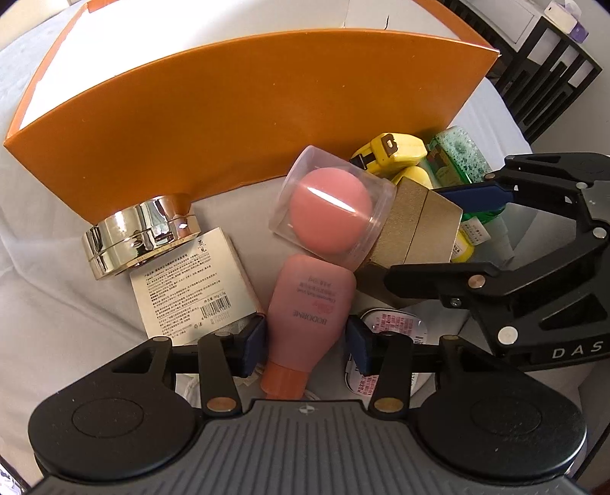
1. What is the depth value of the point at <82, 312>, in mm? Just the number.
154
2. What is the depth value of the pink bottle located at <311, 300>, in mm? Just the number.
138
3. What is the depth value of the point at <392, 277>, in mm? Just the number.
130
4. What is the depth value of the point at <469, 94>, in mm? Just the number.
158
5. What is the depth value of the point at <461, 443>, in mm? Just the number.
42
